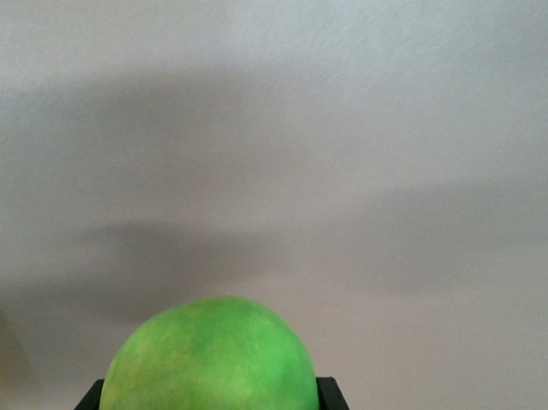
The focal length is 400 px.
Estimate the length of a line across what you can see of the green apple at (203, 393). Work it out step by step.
True size ≈ 6.9 cm
Edges: (102, 393), (316, 393)
Size in the image = 316 − 102 = 214 px
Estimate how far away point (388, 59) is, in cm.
23.0
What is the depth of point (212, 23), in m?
0.226
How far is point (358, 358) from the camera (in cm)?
33.0
